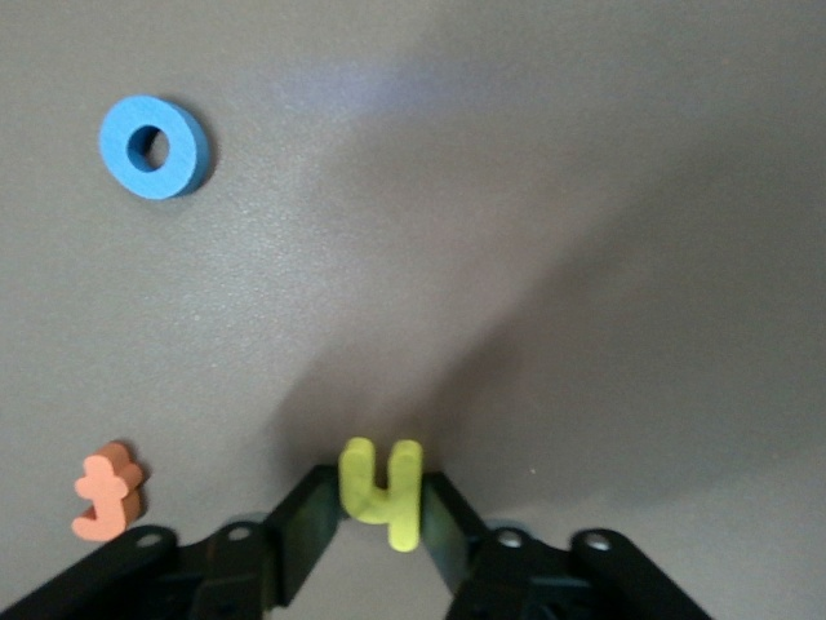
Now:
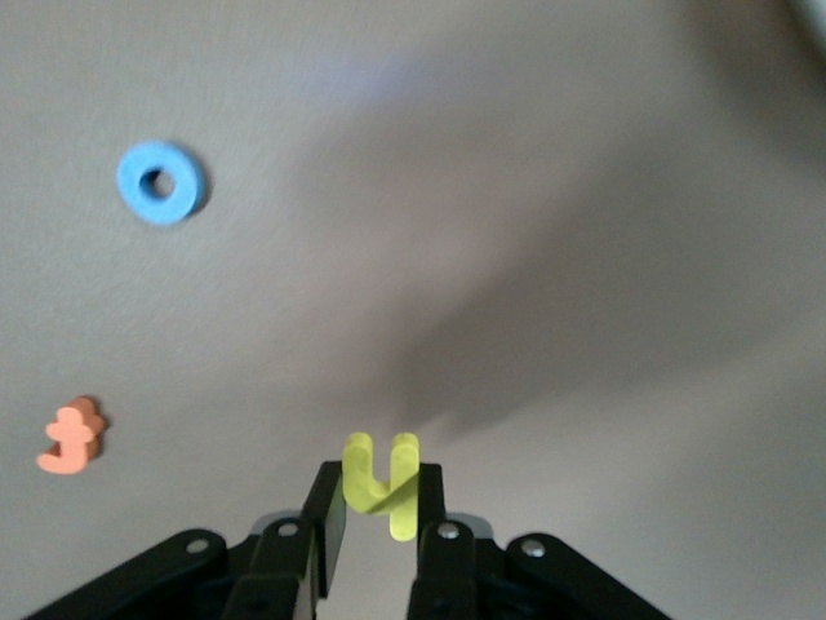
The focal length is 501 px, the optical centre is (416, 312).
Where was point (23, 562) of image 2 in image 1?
out of view
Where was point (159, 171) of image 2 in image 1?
[150, 131]
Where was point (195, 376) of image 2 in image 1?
[238, 397]
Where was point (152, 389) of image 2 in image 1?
[190, 421]
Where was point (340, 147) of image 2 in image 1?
[372, 53]
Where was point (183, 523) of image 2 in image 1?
hidden
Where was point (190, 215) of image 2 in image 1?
[199, 184]
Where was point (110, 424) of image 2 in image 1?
[149, 472]
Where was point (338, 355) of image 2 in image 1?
[414, 342]
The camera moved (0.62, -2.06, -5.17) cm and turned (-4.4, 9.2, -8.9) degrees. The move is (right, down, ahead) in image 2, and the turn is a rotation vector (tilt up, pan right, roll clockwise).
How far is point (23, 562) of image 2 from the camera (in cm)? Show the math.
In image 1: out of view, so can't triangulate
Depth by eye ≈ 21.2 cm
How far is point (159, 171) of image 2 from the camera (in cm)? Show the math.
In image 1: (150, 131)
Lens distortion: small
Corrected for the turn = (150, 131) rotated by (4.4, -9.2, 8.9) degrees = (64, 12)
Disparity in y = 12 - 171 = -159 px
Pixels from centre = 12 - 312 = -300 px
Depth = (focal length × move down - pixels from centre × move ahead) / disparity = (501 × (-2.06) - (-300) × (-5.17)) / (-159) = (-1032.06 - 1551) / (-159) = -2583.06 / (-159) = 16.2 cm
